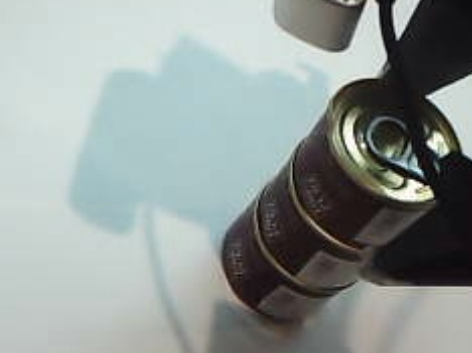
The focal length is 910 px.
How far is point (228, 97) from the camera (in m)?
0.45
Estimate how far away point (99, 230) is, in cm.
38.0
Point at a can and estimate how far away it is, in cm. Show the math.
Pixel: (261, 283)
Edge pixels: (229, 228), (306, 316)
Size in pixels = √((306 - 229)² + (316 - 228)²) = 117 px
Real size ≈ 4.8 cm
Depth = focal length × real size / size in pixels = 910 × 4.8 / 117 = 37.3 cm
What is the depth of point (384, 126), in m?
0.33
